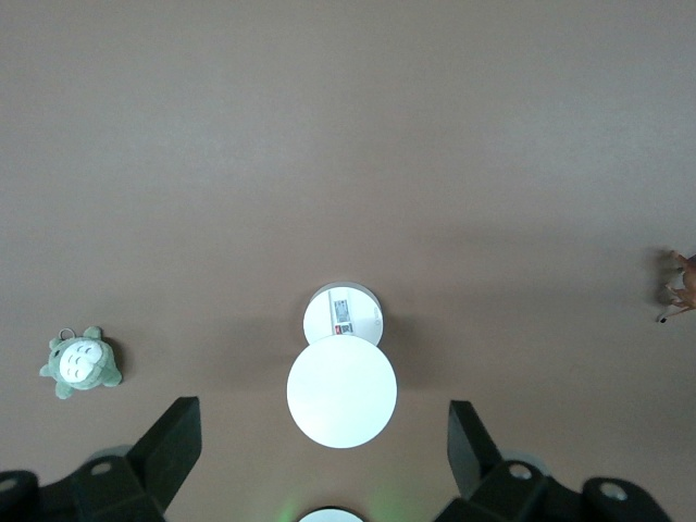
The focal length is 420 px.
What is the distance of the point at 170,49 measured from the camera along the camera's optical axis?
58.0 cm

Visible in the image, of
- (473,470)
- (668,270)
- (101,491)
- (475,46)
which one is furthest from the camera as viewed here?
(668,270)

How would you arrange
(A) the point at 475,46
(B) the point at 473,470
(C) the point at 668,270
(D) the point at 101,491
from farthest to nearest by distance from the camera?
1. (C) the point at 668,270
2. (A) the point at 475,46
3. (B) the point at 473,470
4. (D) the point at 101,491

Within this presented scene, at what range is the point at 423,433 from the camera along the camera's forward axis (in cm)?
69.3

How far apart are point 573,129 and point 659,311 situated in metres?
0.31

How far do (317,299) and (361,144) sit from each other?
0.764 ft

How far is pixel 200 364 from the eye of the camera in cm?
67.3

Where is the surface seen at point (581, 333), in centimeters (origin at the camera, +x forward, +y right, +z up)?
(65.5, 36.0, -10.6)

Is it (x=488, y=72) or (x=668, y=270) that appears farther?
(x=668, y=270)

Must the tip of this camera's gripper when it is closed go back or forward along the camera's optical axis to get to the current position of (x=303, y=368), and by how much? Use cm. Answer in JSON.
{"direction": "forward", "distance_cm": 28.7}

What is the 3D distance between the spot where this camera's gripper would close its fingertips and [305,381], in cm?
29.3

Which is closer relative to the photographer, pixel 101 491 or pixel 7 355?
pixel 101 491

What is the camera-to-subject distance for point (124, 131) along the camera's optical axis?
0.60m

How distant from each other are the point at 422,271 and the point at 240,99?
14.23 inches

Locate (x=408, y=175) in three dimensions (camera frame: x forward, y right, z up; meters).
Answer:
(0.611, 0.083, 0.130)

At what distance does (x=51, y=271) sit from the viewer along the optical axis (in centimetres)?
64.4

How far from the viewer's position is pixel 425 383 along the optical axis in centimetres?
67.5

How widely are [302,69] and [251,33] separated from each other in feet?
0.28

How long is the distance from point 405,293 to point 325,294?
12.3 centimetres

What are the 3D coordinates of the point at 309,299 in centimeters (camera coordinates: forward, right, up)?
(65.0, -6.4, -5.2)

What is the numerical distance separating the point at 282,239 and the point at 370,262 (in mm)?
136

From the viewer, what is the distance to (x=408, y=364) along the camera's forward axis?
669 mm

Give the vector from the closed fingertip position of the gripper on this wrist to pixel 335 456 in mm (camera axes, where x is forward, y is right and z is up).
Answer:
(539, -16, -257)

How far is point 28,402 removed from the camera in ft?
2.26

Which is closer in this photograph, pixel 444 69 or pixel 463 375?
pixel 444 69

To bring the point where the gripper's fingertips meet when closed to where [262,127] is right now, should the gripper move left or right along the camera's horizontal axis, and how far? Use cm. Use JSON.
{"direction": "left", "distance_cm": 11.6}

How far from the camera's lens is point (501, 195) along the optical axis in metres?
0.61
